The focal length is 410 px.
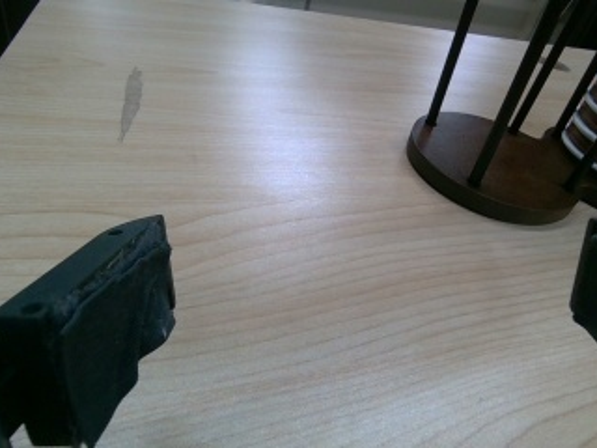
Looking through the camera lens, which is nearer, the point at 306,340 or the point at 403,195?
the point at 306,340

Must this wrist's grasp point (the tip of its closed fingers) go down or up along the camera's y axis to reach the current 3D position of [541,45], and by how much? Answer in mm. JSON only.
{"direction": "up", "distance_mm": 83}

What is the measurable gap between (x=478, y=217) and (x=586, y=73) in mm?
142

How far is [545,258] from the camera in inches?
7.61

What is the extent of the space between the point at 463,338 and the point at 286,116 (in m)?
0.174

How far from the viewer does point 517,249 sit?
196 mm

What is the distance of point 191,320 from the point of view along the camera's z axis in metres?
0.141

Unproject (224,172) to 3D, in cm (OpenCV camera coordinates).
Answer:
(-3.7, -2.6, 20.7)

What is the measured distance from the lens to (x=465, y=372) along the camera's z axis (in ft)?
0.457

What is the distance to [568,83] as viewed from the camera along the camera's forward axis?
1.433ft

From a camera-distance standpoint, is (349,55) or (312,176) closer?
(312,176)

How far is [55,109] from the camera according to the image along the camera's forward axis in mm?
227

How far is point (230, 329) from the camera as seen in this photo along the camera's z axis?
140 millimetres

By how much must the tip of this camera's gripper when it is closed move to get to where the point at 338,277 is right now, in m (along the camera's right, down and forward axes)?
(-0.002, 0.014, 0.052)

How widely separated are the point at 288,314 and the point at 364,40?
361 millimetres

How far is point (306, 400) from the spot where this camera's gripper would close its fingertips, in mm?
51

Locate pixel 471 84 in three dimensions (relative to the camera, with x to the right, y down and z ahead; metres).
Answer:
(0.163, -0.132, 0.371)

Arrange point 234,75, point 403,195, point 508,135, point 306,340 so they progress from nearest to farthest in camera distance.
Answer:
point 306,340 < point 403,195 < point 508,135 < point 234,75

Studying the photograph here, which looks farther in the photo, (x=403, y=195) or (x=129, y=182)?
(x=403, y=195)

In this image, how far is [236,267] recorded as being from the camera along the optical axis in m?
0.161

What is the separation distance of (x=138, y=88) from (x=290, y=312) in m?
0.189

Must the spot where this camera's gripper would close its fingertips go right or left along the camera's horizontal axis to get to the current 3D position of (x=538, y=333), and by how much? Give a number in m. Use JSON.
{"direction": "right", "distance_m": 0.079}

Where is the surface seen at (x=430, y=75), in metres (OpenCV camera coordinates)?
(0.124, -0.140, 0.372)

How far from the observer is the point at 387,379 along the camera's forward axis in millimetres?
133

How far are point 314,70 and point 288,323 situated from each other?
247 mm

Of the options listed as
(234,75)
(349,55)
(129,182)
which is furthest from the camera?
(349,55)

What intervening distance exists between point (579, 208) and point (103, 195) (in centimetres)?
26.1
